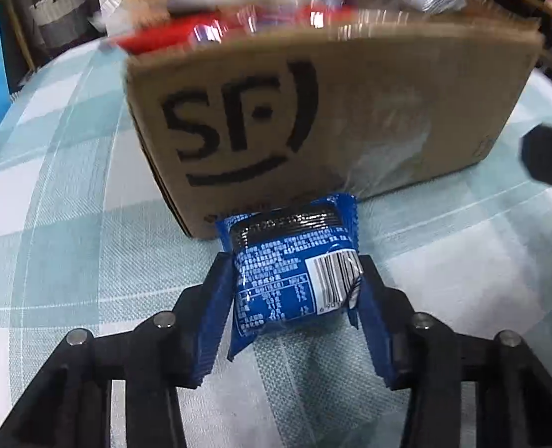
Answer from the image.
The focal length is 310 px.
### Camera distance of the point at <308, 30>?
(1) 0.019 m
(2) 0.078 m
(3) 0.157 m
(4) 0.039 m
(2) 0.078 m

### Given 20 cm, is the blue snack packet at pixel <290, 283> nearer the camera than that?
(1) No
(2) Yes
(2) Yes

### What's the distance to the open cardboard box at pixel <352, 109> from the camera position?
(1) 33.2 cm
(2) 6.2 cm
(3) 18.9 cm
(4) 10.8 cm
(4) 10.8 cm

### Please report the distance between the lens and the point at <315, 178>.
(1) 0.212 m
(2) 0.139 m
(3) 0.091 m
(2) 0.139 m

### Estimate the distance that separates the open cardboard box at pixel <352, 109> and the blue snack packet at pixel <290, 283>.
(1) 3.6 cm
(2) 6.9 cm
(2) 6.9 cm

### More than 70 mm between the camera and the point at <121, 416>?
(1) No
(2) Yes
(2) Yes

